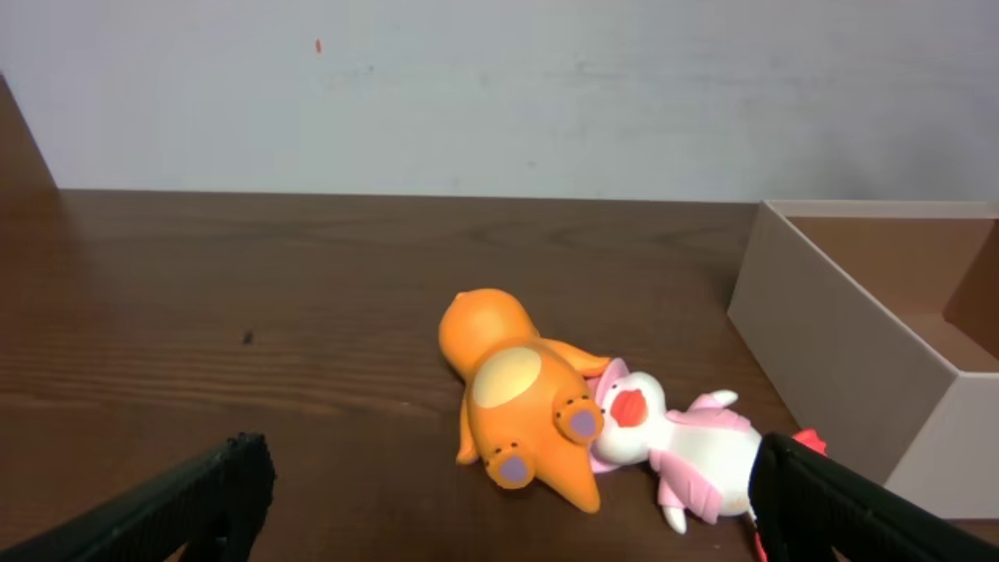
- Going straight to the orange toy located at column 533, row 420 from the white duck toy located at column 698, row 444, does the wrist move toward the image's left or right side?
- left
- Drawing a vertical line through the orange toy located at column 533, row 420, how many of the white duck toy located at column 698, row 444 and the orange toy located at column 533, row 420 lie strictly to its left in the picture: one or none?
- none
